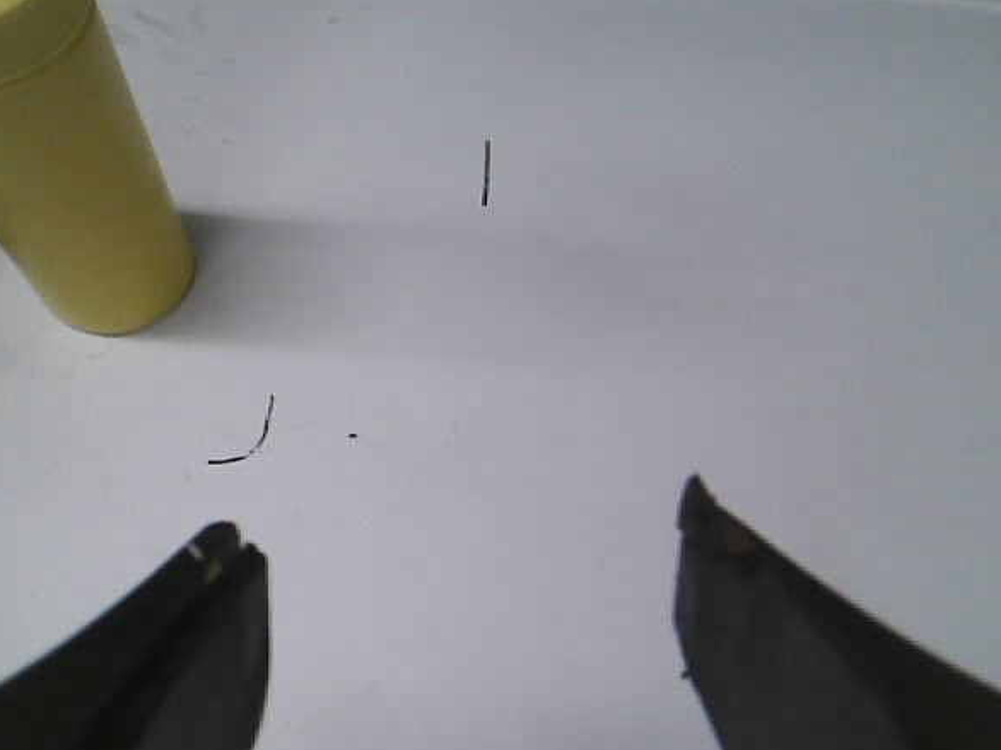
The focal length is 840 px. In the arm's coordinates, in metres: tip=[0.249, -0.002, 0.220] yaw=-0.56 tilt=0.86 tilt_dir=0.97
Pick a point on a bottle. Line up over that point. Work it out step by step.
Bottle: at (19, 96)
Where the gripper would land: (442, 719)
Gap right in the picture ≈ -0.117 m
Gap up in the picture ≈ 0.141 m
Picture right, in the arm's axes = (cos(yaw), sin(yaw)) = (cos(-0.56), sin(-0.56)) = (0.847, -0.531)
Picture up, in the arm's axes = (-sin(yaw), cos(yaw)) = (0.531, 0.847)
Move = gap right × picture right + gap up × picture up = -0.117 × (0.847, -0.531) + 0.141 × (0.531, 0.847) = (-0.024, 0.182) m
New position = tip + move = (0.249, -0.002) + (-0.024, 0.182) = (0.225, 0.180) m
Distance to move = √((-0.024)² + 0.182²) = 0.184 m
Lined up already (within 0.02 m)? 0.184 ≥ 0.02, so no
